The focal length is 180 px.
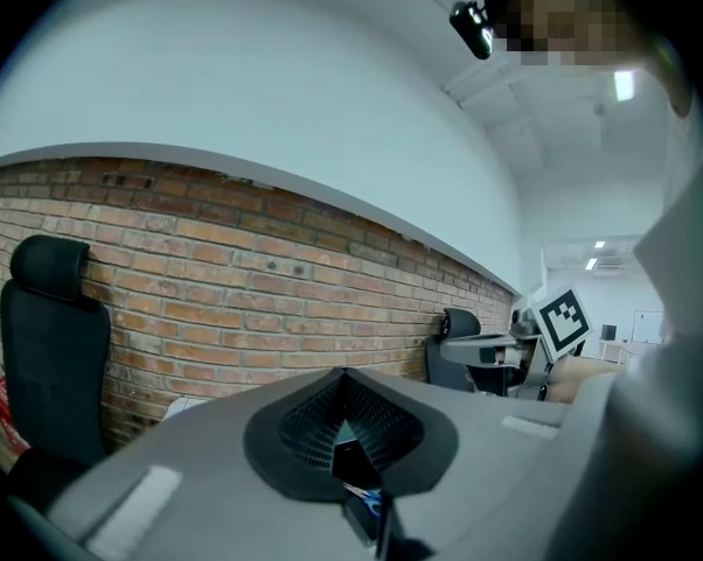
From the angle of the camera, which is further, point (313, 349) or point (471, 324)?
point (471, 324)

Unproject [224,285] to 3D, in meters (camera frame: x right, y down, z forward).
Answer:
(-0.352, 0.013, 0.423)

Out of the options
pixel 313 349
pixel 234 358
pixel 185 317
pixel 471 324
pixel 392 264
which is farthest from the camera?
pixel 471 324

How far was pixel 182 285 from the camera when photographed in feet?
1.19

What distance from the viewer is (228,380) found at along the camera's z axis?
0.42m

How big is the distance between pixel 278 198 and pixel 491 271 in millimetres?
1227

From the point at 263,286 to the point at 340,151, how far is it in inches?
17.93

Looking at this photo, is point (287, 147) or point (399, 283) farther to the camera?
point (399, 283)

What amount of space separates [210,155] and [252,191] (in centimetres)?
16.5

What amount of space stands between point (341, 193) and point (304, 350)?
49.5cm

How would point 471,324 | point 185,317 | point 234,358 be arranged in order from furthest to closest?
point 471,324 > point 234,358 > point 185,317

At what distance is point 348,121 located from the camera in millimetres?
454

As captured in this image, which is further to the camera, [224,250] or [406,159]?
[406,159]

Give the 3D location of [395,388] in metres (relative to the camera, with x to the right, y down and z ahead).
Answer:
(0.022, 0.054, 0.079)

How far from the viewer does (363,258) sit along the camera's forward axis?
2.126 ft

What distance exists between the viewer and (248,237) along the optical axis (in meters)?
0.45

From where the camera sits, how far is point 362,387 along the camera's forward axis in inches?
3.37

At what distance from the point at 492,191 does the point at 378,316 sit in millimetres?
1285

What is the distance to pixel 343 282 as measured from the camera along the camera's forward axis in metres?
0.61

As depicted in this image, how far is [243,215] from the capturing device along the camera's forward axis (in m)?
0.44

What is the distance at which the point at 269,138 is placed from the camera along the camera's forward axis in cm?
34.4

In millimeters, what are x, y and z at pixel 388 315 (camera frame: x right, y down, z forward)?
(152, 144, 714)

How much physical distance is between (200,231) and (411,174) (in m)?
0.72
